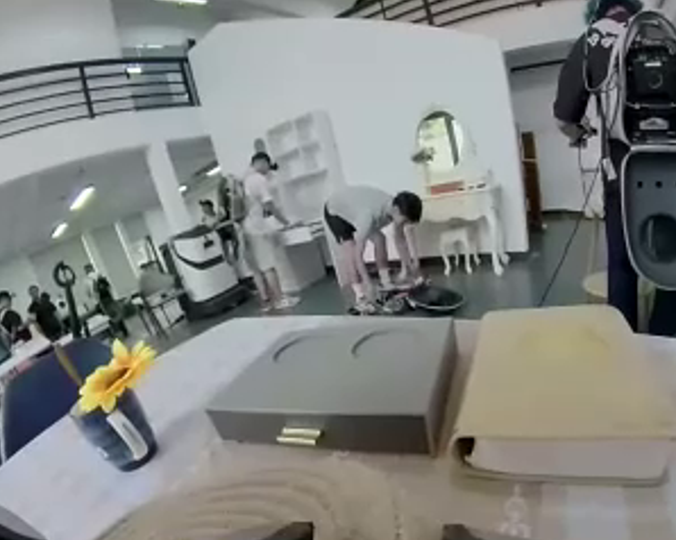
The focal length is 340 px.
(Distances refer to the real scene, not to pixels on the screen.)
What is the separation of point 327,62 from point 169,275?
2955mm

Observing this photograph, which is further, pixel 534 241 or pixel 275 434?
pixel 534 241

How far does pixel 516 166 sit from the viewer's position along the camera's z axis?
292.4cm

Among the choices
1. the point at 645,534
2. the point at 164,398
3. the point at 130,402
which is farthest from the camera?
the point at 164,398

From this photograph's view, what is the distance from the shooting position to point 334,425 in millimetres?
268

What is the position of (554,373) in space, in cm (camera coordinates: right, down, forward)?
(17.8, 7.8, 23.9)

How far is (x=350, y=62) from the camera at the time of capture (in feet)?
11.232

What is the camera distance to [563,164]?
4363 mm

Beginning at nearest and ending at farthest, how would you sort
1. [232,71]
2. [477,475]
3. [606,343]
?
[477,475] → [606,343] → [232,71]

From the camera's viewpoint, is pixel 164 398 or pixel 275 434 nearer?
pixel 275 434

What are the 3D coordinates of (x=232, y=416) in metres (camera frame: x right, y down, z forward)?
(-0.109, 0.142, 0.317)

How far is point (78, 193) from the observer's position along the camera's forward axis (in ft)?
15.597

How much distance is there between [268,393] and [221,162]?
4.941 metres

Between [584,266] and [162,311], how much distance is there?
487.0 cm

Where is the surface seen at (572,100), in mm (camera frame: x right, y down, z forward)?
(807, -655, 1062)

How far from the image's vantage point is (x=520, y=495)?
0.179 m

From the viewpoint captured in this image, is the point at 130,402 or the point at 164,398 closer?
the point at 130,402

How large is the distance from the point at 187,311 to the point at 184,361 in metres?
3.845

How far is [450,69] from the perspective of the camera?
9.804ft

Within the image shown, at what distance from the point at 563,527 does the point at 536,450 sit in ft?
0.179

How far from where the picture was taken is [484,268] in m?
3.107

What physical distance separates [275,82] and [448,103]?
1980mm

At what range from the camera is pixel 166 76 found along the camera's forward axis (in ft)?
15.486
